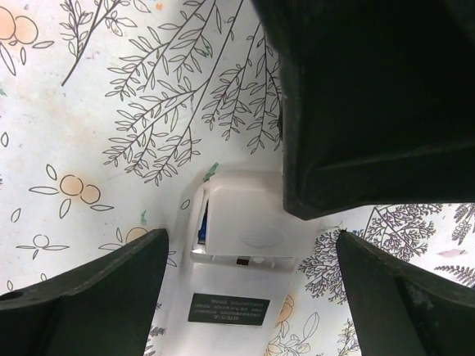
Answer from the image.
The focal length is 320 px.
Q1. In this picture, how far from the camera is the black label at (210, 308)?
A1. Somewhere near 15.0 cm.

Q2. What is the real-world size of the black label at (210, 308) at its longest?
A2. Somewhere around 3.6 cm.

